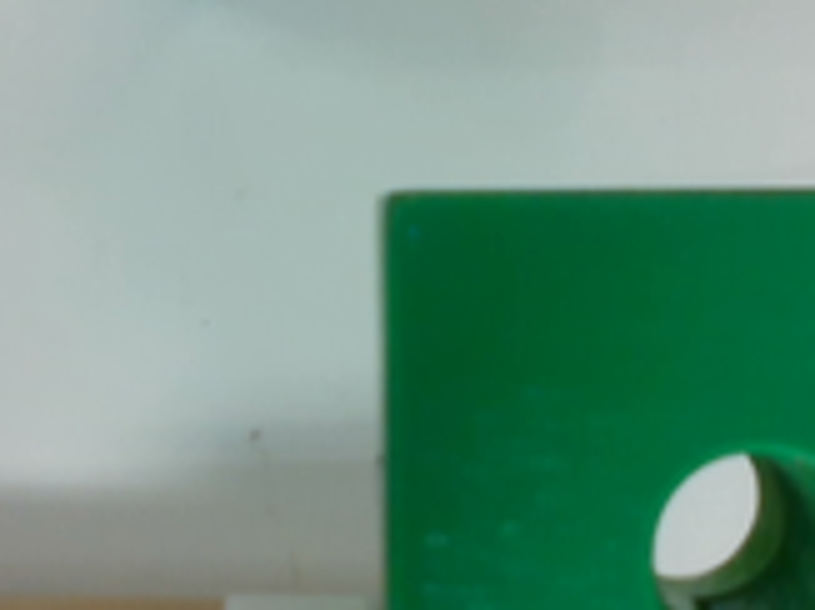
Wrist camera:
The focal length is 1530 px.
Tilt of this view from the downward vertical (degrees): 6 deg
